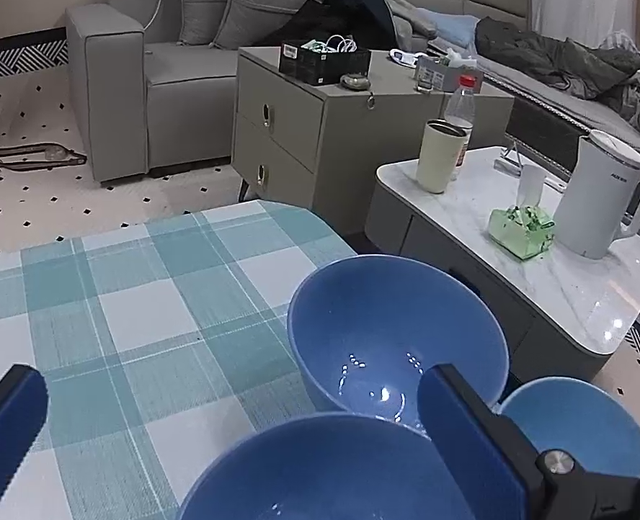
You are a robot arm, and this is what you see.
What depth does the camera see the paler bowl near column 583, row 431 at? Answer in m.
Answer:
0.29 m
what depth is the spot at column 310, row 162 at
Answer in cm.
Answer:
96 cm
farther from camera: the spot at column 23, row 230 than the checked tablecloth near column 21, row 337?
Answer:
yes
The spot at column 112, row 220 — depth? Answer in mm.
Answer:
1195 mm
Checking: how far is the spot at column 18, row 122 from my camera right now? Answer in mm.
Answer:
1594 mm
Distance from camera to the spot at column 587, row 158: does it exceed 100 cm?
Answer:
no
